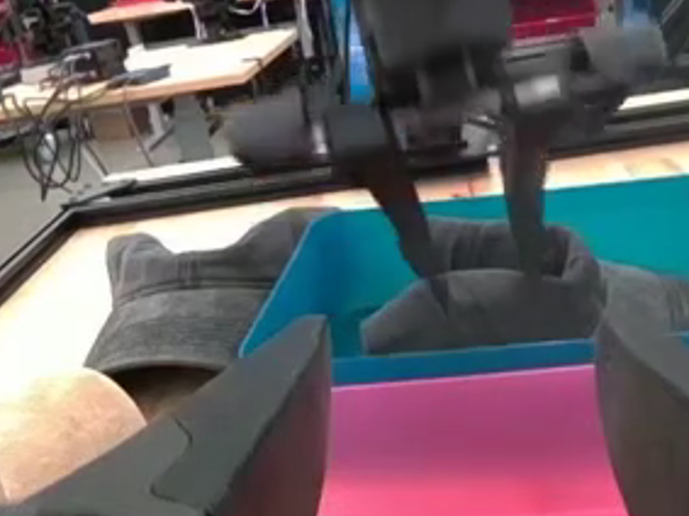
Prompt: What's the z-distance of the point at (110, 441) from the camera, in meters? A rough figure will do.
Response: 0.42 meters or so.

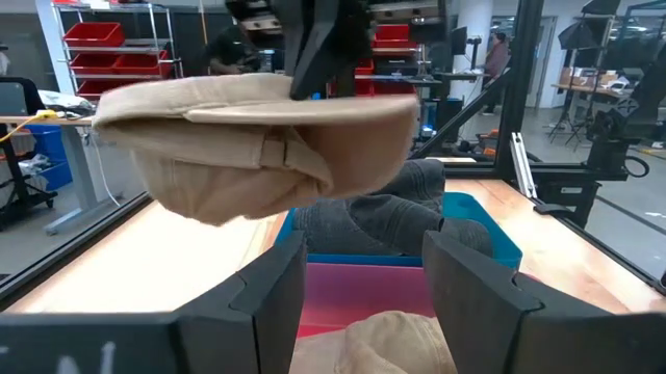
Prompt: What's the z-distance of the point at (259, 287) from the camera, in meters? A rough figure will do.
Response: 0.07 meters or so.

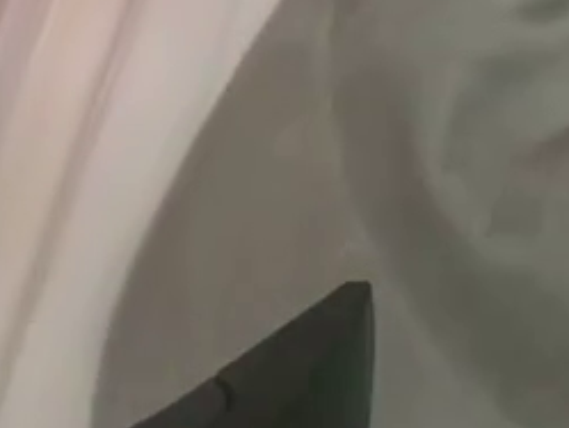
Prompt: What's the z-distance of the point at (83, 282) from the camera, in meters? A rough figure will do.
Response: 0.18 meters or so.

